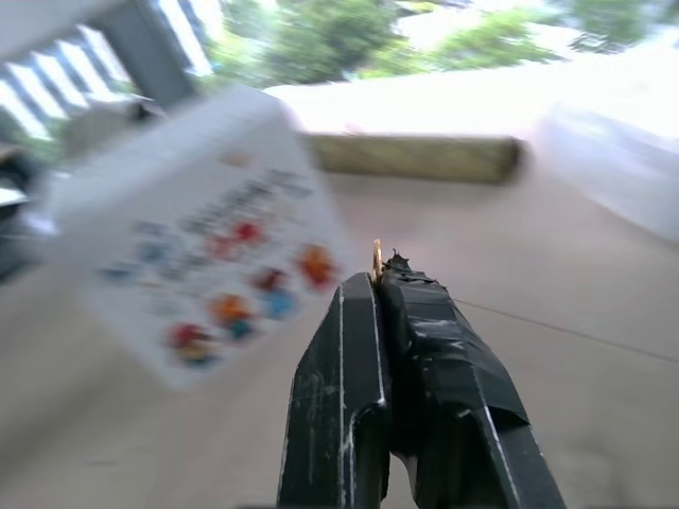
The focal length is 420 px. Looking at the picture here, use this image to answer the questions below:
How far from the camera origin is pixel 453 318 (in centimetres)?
7.1

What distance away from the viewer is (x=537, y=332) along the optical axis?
0.815ft

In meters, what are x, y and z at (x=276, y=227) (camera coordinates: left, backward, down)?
(0.038, -0.299, -0.016)

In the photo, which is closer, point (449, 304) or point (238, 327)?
point (449, 304)

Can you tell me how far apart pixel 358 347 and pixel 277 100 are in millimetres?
258

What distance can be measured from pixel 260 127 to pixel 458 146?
0.197 meters

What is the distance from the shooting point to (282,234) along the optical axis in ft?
0.991

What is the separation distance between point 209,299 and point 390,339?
0.815ft

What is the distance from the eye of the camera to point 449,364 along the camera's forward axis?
0.061 meters

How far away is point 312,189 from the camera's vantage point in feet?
0.979

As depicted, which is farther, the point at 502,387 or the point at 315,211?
the point at 315,211

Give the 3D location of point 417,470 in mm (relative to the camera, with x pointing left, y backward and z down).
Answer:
(-13, -64, 34)

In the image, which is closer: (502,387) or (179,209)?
(502,387)

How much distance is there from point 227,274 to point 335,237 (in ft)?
0.276

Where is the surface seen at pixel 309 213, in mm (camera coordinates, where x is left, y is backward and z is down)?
(15, -303, -27)

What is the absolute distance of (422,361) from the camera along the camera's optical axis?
2.43 inches

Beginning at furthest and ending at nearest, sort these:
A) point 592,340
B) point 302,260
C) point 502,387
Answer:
point 302,260, point 592,340, point 502,387

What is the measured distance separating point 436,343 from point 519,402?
14 millimetres

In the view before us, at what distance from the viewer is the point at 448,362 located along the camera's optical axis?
0.062 m

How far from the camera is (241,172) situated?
0.278 meters

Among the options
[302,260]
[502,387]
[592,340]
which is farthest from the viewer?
[302,260]

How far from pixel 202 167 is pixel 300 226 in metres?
0.079

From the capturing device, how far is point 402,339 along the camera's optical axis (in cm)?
6.8
